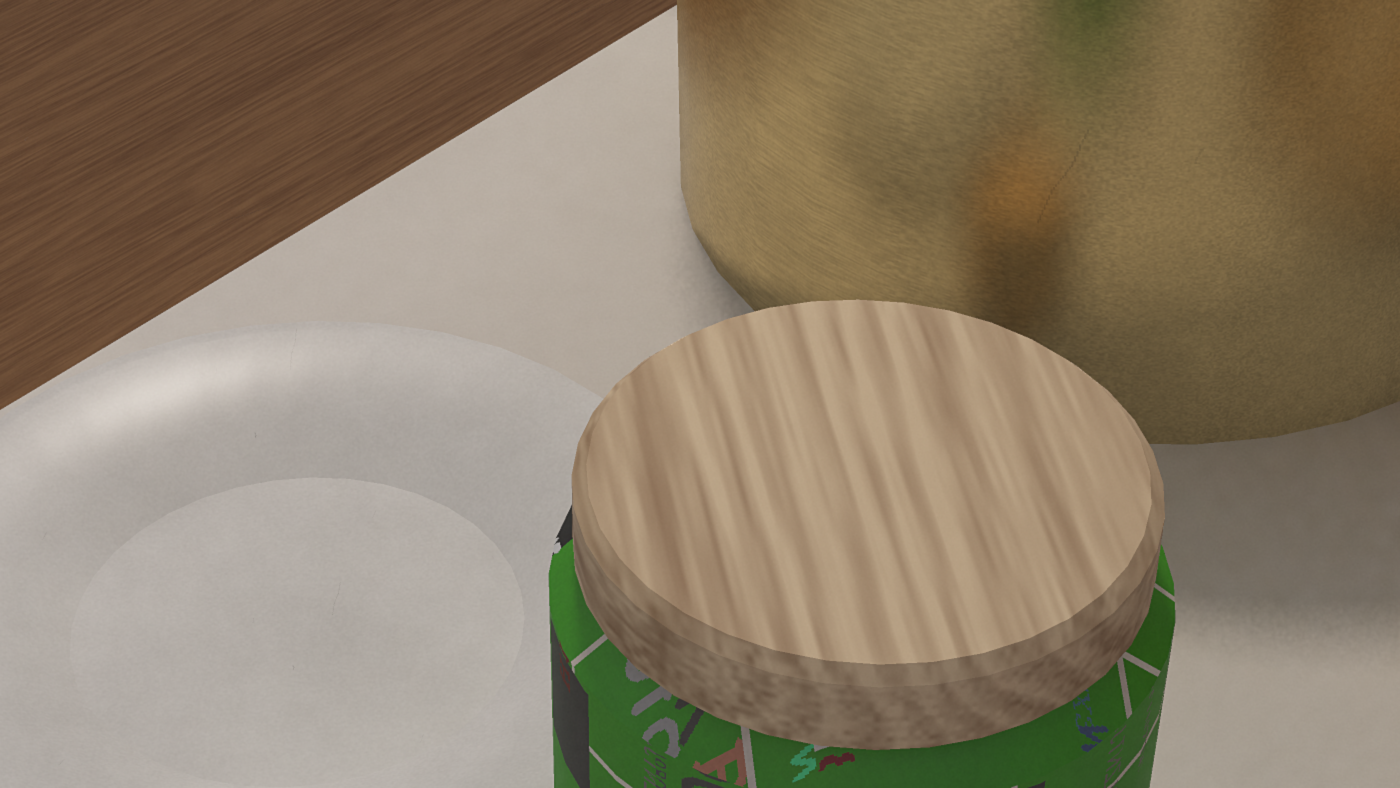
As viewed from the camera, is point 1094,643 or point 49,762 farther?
point 49,762

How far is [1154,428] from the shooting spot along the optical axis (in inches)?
22.98

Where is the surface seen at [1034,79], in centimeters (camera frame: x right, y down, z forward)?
(6.2, -5.8, 53.6)

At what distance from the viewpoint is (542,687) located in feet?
1.695

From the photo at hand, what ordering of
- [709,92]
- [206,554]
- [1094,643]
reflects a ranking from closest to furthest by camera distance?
[1094,643], [206,554], [709,92]

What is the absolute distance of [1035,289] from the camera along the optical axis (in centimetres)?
56.6

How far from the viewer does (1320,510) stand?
57.1cm

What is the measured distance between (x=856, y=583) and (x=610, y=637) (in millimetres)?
34

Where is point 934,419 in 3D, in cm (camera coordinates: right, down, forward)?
(3.2, 0.4, 40.0)

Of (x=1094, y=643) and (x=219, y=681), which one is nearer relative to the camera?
(x=1094, y=643)

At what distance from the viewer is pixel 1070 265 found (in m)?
0.560

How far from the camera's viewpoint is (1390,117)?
54.3 centimetres

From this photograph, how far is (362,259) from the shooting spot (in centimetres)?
63.2

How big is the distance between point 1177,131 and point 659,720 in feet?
0.674

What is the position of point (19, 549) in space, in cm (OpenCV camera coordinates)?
(-12.6, 2.9, 54.1)

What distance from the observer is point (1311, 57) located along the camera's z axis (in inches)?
20.81

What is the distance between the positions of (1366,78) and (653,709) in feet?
0.737

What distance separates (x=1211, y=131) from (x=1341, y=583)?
9.1cm

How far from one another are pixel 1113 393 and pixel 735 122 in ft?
0.312

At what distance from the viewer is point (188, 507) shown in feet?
1.841

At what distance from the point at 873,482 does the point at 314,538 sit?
0.192 metres

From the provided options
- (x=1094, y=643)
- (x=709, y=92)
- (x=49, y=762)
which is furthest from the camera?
(x=709, y=92)
